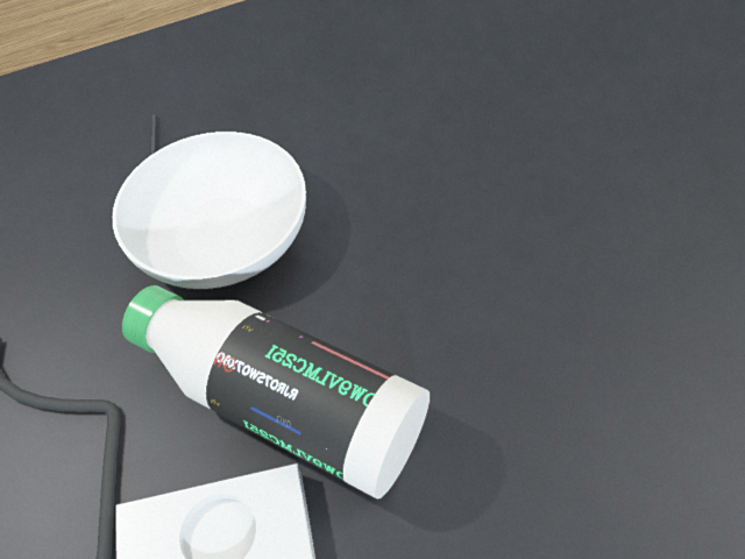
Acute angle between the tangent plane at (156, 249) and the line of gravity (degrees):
59
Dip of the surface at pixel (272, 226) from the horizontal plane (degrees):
25
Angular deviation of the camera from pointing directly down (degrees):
35
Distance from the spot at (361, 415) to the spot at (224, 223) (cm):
17.0
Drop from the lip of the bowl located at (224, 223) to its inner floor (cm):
2.8
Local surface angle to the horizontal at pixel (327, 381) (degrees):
2
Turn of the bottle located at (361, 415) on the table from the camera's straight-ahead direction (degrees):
56
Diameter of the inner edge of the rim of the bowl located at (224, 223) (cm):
10.0
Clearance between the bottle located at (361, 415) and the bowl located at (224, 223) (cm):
0.6
